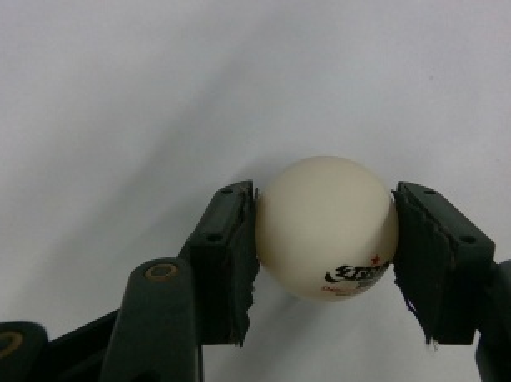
A gripper closing on the white ball at (325, 226) needs an opening of about 32mm.
